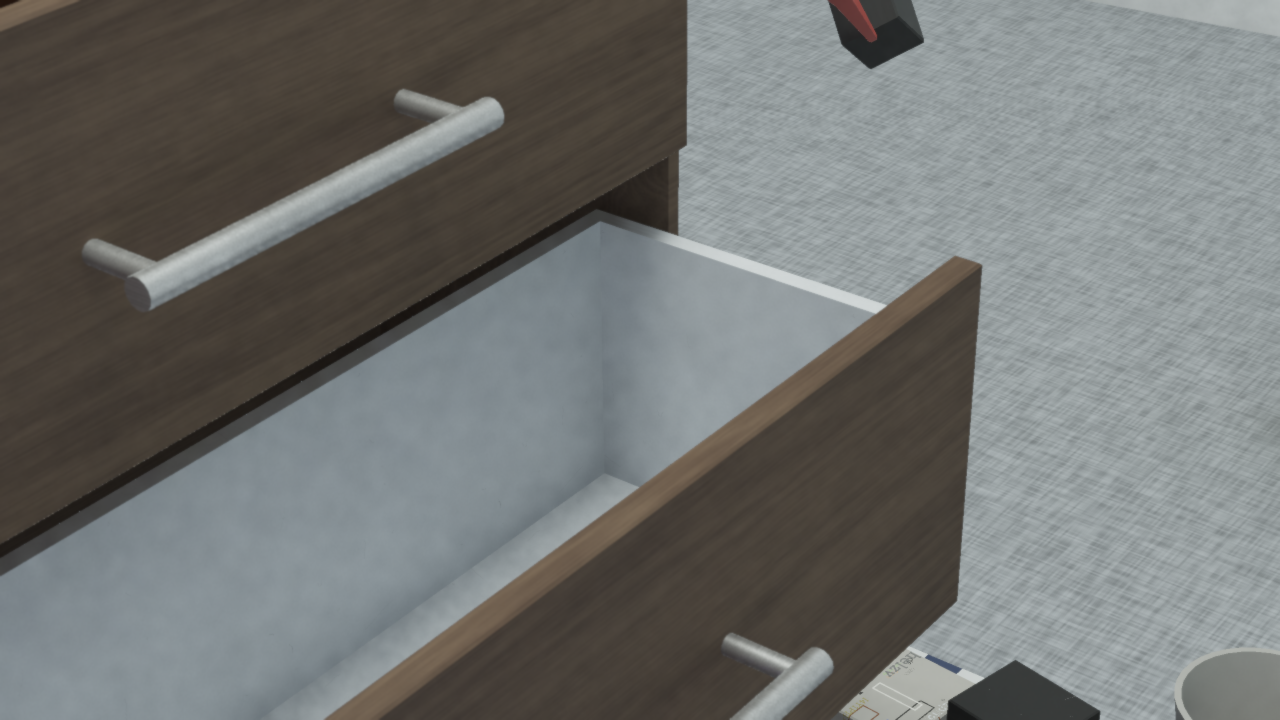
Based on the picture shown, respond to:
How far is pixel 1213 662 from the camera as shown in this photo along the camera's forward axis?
41.26 inches

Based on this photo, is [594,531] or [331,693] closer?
[594,531]

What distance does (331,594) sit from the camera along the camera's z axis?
881mm

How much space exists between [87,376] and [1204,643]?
6.806 feet

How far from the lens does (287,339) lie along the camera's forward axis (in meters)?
0.761

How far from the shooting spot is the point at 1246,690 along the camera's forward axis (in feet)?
3.469

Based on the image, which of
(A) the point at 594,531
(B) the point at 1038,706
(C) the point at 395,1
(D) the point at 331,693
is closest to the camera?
(A) the point at 594,531

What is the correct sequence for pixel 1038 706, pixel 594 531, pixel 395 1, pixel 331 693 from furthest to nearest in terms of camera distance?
1. pixel 1038 706
2. pixel 331 693
3. pixel 395 1
4. pixel 594 531

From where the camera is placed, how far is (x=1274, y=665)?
1.050 meters

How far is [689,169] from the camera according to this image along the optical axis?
365.1cm

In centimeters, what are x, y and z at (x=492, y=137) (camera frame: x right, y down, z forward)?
(-5.1, -7.8, 81.7)

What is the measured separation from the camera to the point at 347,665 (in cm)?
89.7

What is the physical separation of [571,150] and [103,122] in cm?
23.0

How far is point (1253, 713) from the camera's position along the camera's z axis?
106.1 centimetres

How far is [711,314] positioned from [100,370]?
30.6 cm

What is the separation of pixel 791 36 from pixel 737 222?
73.7 centimetres

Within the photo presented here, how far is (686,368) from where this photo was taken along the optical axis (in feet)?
3.138

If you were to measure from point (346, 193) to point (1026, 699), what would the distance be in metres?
0.467

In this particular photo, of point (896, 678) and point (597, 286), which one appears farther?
point (896, 678)

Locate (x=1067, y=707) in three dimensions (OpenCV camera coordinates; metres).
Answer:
(0.189, 0.154, 1.035)

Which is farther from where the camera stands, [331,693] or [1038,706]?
[1038,706]

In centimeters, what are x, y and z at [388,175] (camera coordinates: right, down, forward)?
(-7.7, -5.7, 72.1)

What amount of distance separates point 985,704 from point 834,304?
0.782 ft
